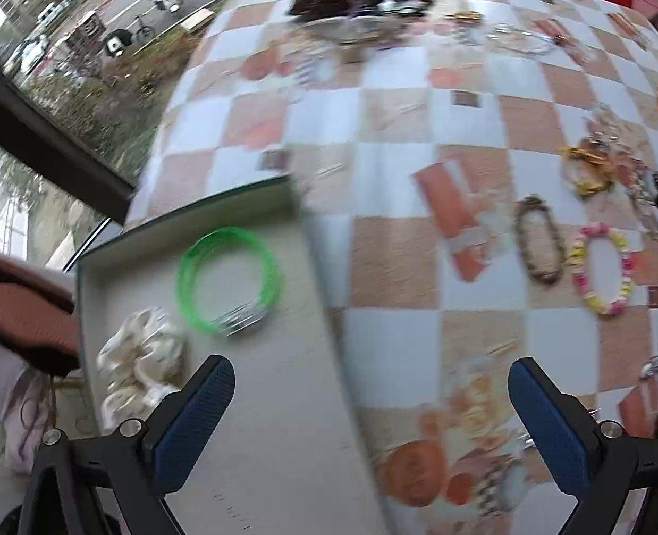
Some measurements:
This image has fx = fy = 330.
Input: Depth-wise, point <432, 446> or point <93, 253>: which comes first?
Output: point <432, 446>
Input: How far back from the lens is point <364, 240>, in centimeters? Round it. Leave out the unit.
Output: 23
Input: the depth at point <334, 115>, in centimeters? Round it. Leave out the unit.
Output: 26
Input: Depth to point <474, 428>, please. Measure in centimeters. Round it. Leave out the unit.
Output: 18
